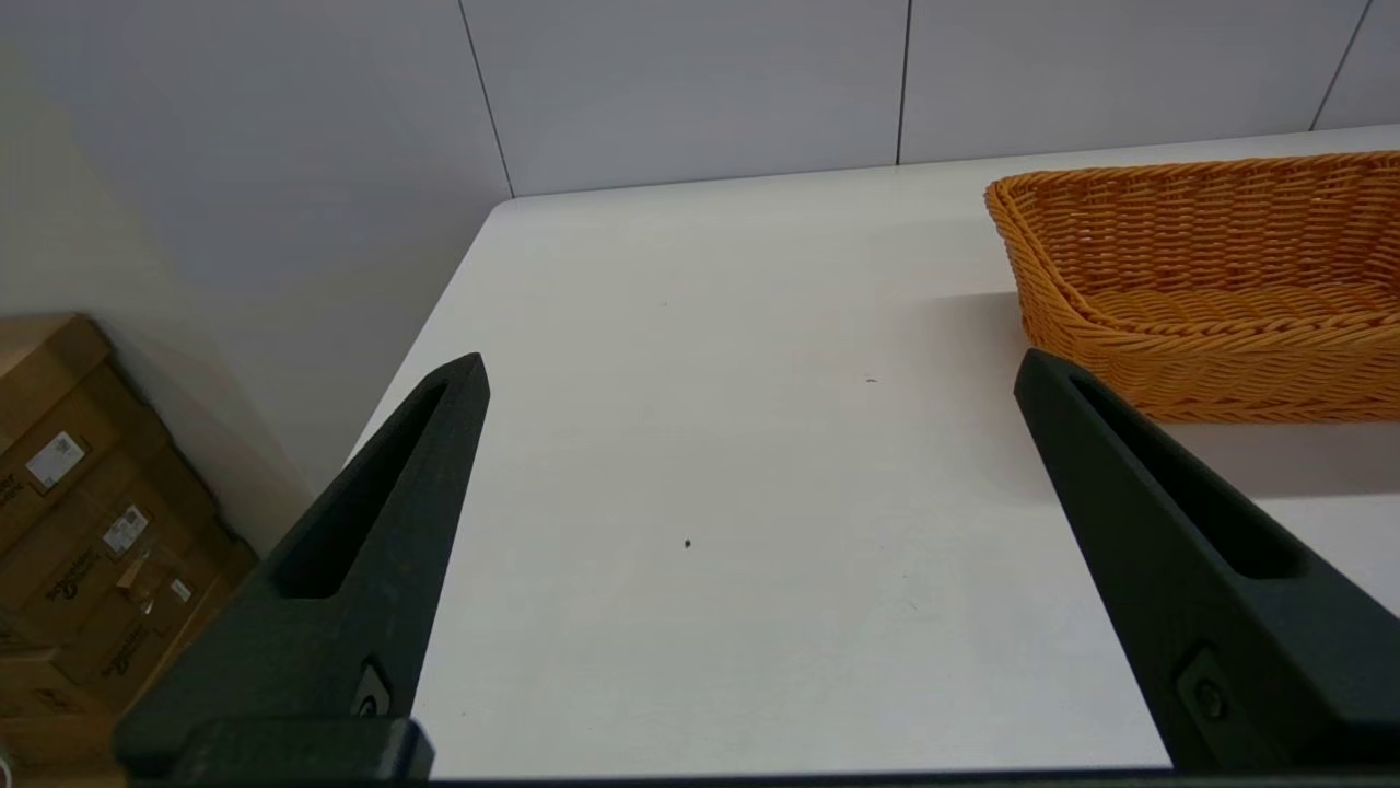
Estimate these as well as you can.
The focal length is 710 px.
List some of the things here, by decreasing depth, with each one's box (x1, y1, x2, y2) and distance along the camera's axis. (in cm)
- brown cardboard box: [0, 415, 214, 647], 98.3 cm
- brown cardboard box: [0, 715, 116, 772], 97.4 cm
- brown cardboard box: [0, 524, 219, 719], 94.9 cm
- brown cardboard box: [0, 364, 144, 553], 83.9 cm
- brown cardboard box: [0, 315, 109, 454], 83.7 cm
- brown wicker basket: [985, 152, 1400, 421], 47.9 cm

